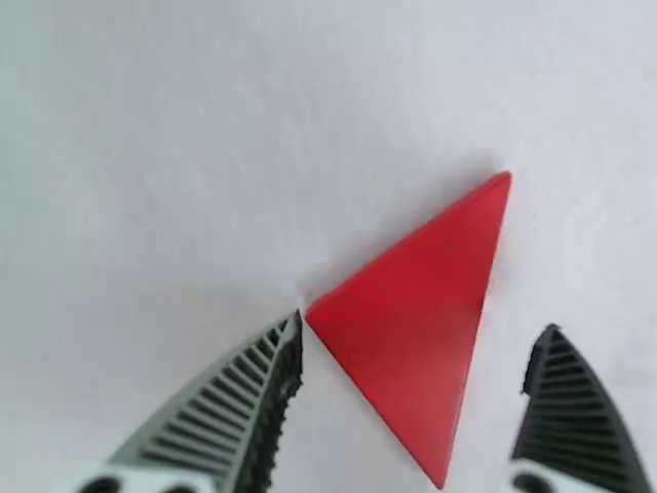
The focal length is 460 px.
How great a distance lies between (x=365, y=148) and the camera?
0.126 m

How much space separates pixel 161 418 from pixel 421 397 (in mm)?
76

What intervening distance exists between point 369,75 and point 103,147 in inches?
3.02

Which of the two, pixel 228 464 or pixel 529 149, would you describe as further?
pixel 529 149

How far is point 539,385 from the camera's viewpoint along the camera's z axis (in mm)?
95

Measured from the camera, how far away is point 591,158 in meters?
0.123

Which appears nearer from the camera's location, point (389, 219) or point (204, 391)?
point (204, 391)

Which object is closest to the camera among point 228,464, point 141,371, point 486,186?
point 228,464

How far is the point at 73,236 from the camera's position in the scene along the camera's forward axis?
138 mm

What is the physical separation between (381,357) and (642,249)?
0.077 meters

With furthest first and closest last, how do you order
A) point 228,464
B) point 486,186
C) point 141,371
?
point 141,371
point 486,186
point 228,464

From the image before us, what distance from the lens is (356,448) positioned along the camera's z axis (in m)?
0.147

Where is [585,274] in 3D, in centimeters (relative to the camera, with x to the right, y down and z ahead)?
(7.2, 0.8, 13.0)

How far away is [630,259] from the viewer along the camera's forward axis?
128 mm

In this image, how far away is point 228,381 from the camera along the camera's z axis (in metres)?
0.096

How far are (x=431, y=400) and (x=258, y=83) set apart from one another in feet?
0.332

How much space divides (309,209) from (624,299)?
0.302 ft

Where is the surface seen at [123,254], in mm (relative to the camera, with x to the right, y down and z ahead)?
(-61, 2, 138)

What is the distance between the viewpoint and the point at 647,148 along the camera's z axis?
0.121 metres

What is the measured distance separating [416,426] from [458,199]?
0.221 feet

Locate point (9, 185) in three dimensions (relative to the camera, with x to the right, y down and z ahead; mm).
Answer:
(-93, -18, 135)

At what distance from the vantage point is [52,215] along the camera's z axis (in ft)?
0.448
